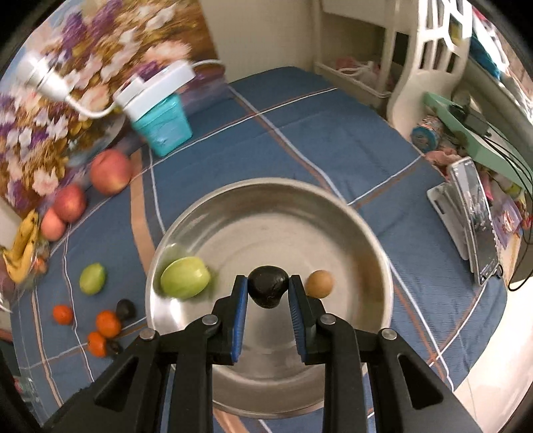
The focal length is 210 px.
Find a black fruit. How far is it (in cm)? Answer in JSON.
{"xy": [268, 290], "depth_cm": 11.5}
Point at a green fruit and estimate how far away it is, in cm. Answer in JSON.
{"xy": [185, 277], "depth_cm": 17.6}
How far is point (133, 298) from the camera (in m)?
0.20
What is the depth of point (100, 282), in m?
0.20
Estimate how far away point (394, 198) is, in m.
0.22
